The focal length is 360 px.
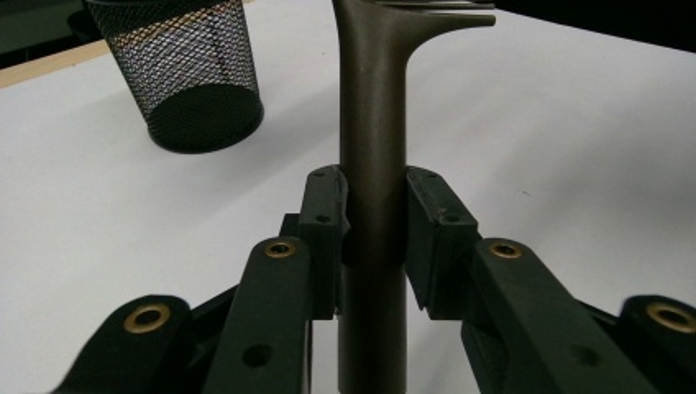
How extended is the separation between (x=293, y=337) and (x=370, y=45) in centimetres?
7.1

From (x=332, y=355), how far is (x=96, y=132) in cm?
23.7

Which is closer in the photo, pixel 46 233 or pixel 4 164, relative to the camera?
pixel 46 233

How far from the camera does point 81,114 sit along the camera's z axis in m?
0.275

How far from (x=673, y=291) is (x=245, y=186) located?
23.2 cm

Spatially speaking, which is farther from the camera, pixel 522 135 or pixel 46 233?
pixel 522 135

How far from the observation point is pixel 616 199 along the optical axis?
21.3 cm

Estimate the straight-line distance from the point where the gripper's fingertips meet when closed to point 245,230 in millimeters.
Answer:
109

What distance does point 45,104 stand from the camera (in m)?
0.284

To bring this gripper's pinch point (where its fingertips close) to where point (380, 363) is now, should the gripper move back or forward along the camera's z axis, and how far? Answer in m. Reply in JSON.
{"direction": "back", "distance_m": 0.025}

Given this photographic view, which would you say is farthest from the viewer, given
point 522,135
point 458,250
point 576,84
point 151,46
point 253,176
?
point 576,84

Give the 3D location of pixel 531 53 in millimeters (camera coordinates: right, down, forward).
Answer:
(179, -141, 347)

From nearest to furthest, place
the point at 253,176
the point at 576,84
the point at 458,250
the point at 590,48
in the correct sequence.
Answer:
the point at 458,250, the point at 253,176, the point at 576,84, the point at 590,48

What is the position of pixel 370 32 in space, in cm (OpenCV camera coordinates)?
(0.6, -4.2, 8.9)

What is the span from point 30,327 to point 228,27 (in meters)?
0.178

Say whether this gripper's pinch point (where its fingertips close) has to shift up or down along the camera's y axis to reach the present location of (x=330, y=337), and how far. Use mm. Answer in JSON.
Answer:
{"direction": "down", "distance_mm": 59}

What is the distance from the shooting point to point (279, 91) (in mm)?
296

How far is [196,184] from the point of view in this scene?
22.1 centimetres

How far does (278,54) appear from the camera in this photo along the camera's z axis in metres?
0.340

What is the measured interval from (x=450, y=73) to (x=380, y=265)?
0.893ft

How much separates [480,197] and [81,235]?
0.227m

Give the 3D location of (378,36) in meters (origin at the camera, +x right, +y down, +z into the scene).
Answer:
(0.008, -0.040, 0.089)

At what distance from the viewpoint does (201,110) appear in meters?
0.221

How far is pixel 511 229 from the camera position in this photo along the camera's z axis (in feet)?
0.646

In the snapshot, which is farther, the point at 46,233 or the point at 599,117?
the point at 599,117

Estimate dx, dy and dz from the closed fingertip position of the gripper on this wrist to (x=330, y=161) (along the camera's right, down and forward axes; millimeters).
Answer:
(-21, -25, 124)

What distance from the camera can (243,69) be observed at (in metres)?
0.227
